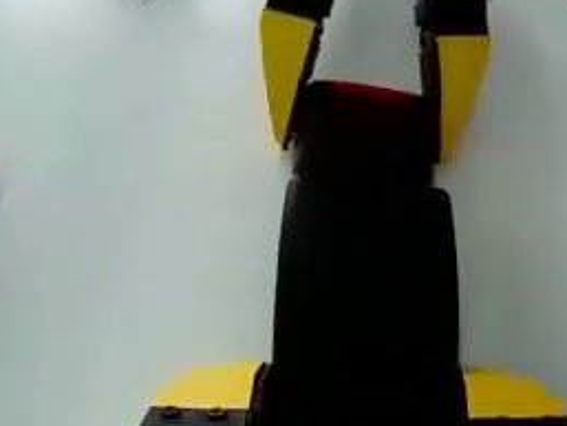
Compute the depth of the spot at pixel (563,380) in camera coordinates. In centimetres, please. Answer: Roughly 12.8cm
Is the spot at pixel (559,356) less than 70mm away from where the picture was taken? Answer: No
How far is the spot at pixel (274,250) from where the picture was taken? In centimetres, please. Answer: Roughly 15.8cm
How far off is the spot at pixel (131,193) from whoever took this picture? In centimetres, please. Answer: Roughly 17.1cm
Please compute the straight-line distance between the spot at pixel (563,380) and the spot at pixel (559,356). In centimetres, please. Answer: Roughly 0.9cm
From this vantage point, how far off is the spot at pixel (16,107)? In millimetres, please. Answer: Roughly 197mm
